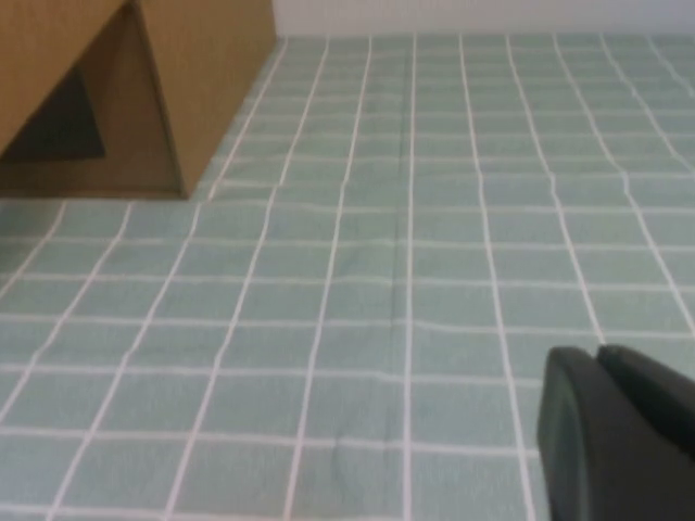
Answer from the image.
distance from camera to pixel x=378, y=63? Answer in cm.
70 cm.
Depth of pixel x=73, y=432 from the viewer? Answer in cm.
31 cm.
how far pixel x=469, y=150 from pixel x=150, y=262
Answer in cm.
26 cm.
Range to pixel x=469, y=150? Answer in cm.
52 cm.
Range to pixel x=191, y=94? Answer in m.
0.48 m.
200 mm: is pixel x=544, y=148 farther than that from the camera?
Yes.
